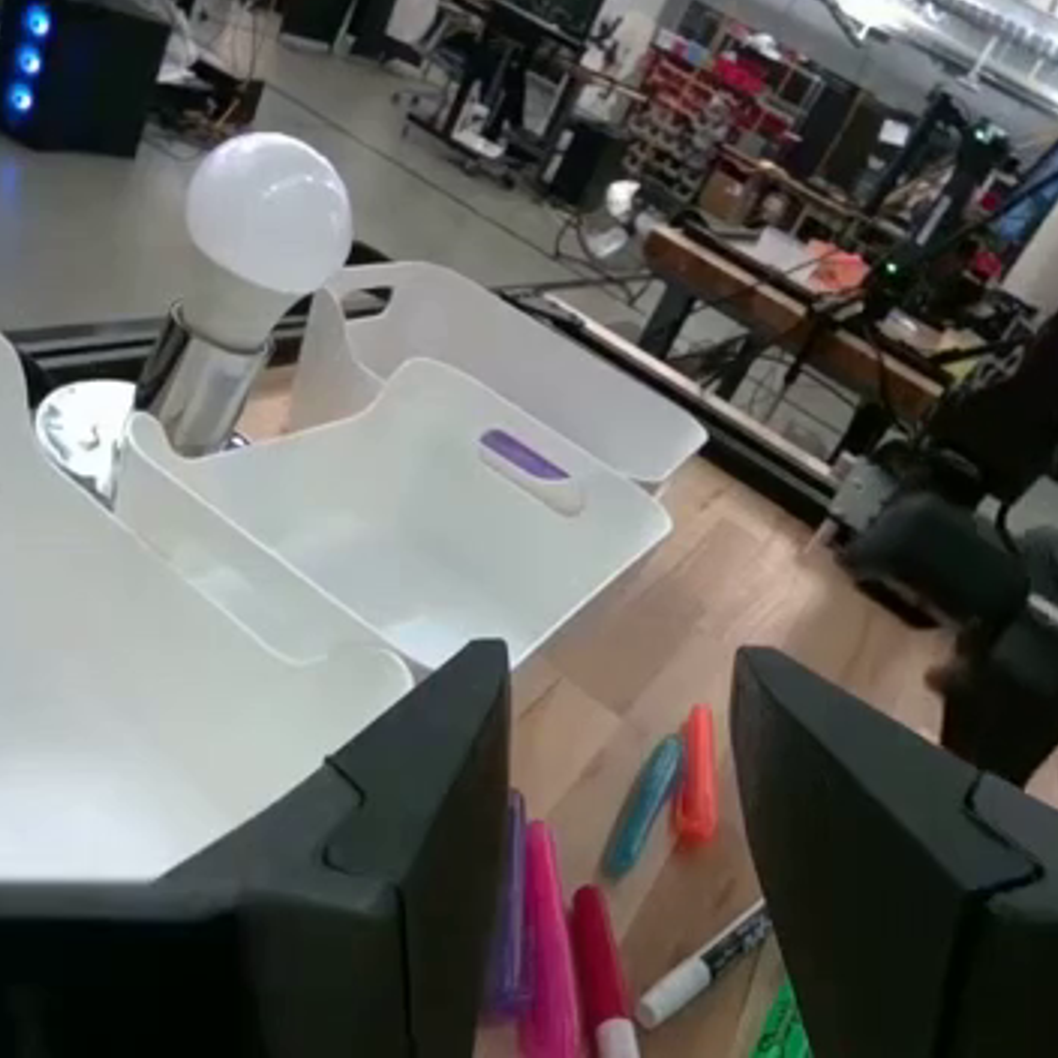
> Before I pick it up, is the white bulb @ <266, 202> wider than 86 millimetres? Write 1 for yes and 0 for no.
0
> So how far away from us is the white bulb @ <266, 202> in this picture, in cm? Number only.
32.8
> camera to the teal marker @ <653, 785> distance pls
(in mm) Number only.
381
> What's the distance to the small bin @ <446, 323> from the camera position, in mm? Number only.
574
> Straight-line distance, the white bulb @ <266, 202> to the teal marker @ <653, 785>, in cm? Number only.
25.7
